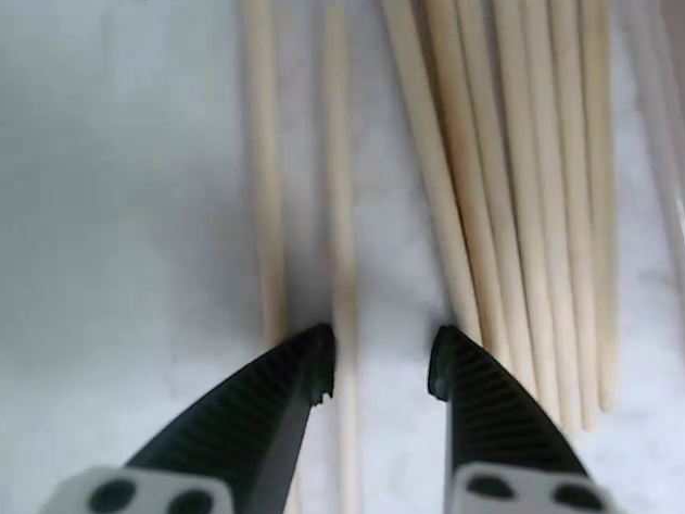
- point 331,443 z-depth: 14.0 centimeters
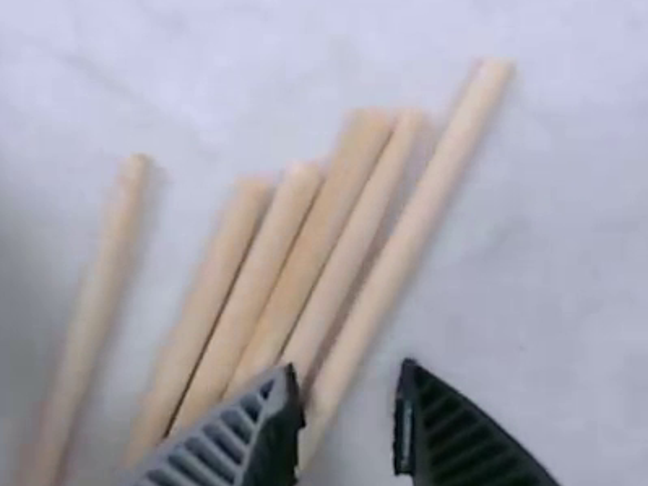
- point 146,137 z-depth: 11.9 centimeters
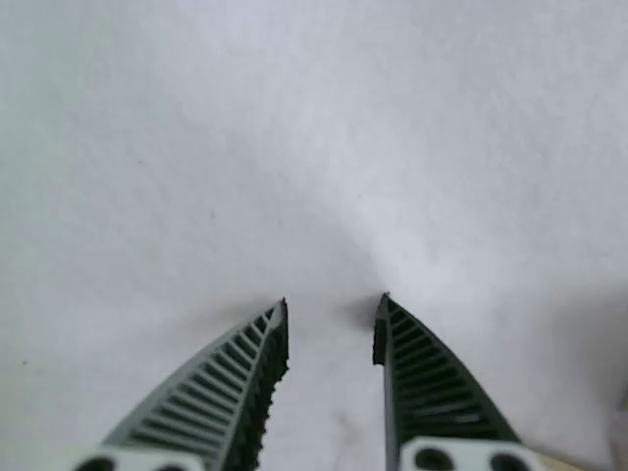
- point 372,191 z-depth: 12.3 centimeters
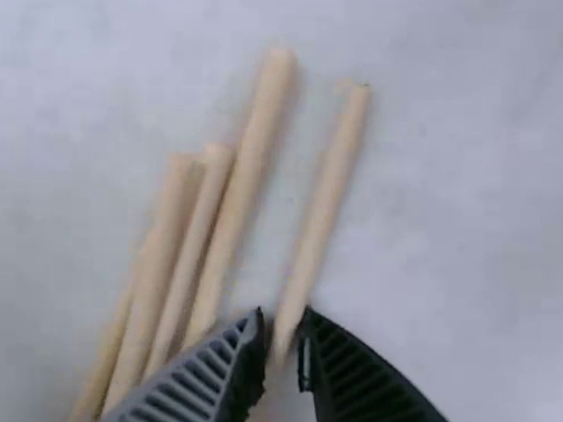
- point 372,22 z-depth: 10.0 centimeters
